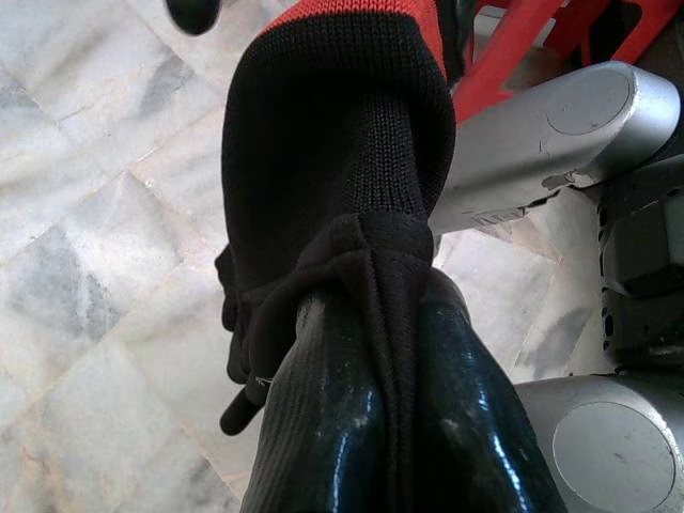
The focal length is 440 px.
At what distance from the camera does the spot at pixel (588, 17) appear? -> about 96cm
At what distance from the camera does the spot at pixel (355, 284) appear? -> about 7cm
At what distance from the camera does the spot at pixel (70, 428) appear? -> about 76cm
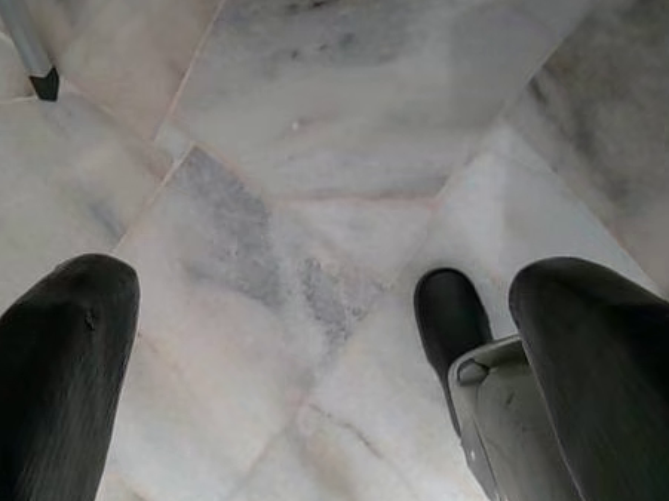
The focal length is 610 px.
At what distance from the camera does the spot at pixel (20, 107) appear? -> about 65cm
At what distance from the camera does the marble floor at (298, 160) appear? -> about 64cm
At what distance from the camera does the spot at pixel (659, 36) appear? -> about 62cm
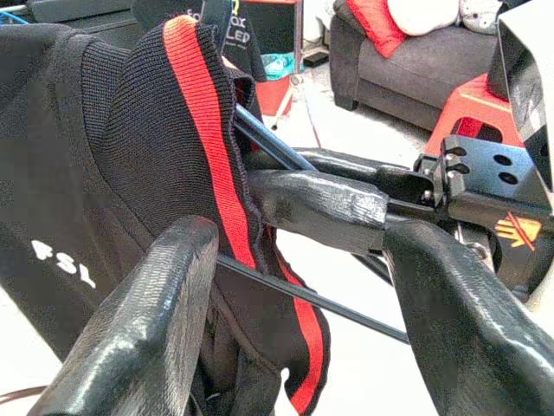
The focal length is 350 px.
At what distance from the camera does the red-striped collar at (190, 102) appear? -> about 12cm
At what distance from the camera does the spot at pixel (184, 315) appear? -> about 7cm
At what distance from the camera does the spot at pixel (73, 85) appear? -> about 14cm
